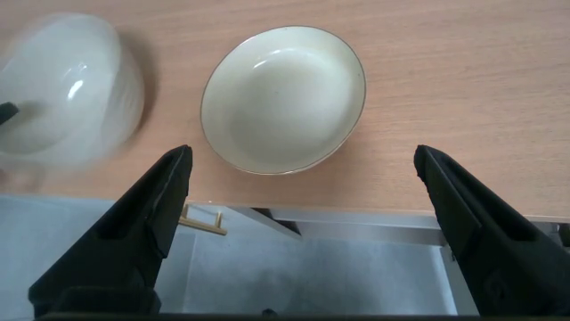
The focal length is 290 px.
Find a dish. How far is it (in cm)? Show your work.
Position in the image: (284, 98)
Edges: (201, 100), (364, 100)
Size in pixels = 364 - 201 = 163 px
Real size ≈ 14.2 cm
Distance from the camera = focal length × real size / size in pixels = 290 × 14.2 / 163 = 25.3 cm
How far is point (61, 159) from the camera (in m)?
0.245
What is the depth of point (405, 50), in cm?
25.7
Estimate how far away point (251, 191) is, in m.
0.238
